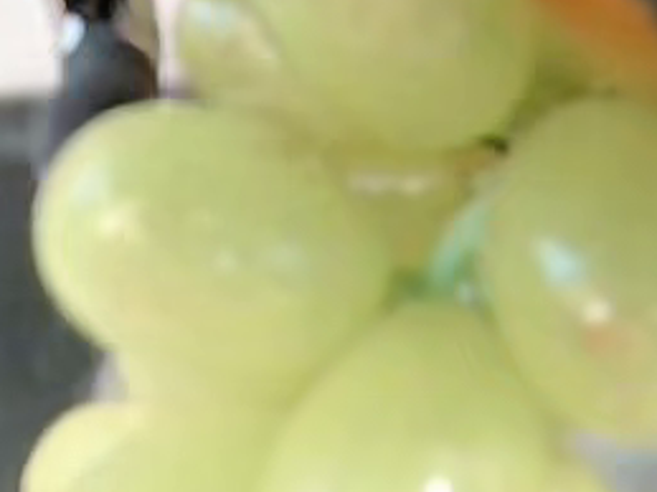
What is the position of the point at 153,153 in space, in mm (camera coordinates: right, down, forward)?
(-18, -10, 81)

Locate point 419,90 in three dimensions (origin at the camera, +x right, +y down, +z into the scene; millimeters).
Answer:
(10, -17, 86)

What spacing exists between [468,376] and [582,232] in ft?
0.059

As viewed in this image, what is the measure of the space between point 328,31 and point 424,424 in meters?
0.042

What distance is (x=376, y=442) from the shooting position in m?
0.075

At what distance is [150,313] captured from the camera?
0.266 feet

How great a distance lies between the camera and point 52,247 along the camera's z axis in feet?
0.270

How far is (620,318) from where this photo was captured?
0.243ft

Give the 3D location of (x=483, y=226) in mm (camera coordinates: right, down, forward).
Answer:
(17, -2, 87)

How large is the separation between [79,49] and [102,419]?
5.8 centimetres

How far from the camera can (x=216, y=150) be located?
0.270 ft

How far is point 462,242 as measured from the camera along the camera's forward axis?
0.090m

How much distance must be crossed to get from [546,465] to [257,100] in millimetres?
51

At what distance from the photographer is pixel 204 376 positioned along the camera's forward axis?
0.087m

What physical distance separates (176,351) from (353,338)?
0.063 ft

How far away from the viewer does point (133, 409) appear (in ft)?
0.315

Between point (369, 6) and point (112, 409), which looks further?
point (112, 409)

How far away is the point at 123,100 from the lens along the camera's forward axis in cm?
11.7

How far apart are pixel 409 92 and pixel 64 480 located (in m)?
0.064
